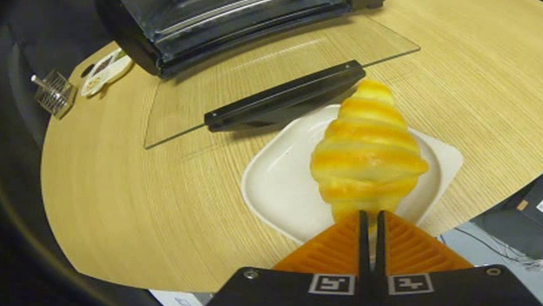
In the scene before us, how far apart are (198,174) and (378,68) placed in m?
0.232

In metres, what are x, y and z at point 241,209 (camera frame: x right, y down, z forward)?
(-0.029, 0.057, 0.235)

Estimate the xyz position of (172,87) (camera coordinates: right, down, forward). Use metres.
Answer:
(-0.159, -0.105, 0.387)

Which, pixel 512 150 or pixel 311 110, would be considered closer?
pixel 512 150

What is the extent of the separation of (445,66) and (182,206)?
32.6cm

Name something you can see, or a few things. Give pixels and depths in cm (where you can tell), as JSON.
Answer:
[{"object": "small wire holder", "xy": [54, 93]}, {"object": "pale wooden table", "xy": [513, 62], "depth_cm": 19.7}, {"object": "white square plate", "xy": [275, 185], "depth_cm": 23.2}]

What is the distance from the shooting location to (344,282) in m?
0.077

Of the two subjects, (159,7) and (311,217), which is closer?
(311,217)

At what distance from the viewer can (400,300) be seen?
6.2 cm

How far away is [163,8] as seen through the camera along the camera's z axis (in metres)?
0.394

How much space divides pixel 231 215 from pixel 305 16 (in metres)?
0.304

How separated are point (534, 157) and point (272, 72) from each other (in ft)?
0.991

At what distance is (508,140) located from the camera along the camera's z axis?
0.538 ft

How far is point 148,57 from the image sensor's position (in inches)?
13.01

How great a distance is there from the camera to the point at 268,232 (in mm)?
215

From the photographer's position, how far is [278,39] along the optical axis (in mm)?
359

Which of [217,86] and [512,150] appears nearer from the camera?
[512,150]

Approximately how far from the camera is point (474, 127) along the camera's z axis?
18.5 centimetres
